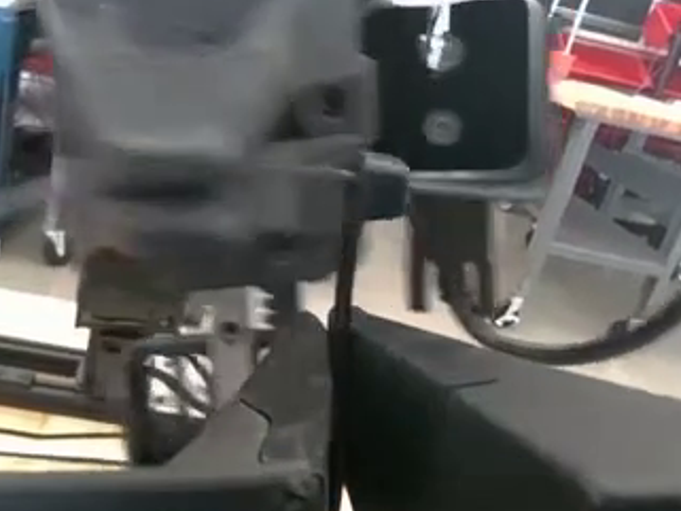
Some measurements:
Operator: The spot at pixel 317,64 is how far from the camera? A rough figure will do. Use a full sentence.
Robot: In camera coordinates, the spot at pixel 317,64 has a depth of 0.12 m.
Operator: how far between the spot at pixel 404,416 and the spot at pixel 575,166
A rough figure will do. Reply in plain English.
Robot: Straight-line distance, the spot at pixel 404,416 to the spot at pixel 575,166: 3.01 m.
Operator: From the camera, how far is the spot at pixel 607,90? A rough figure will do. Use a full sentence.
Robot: Measured from the camera, the spot at pixel 607,90 is 3.51 m away.
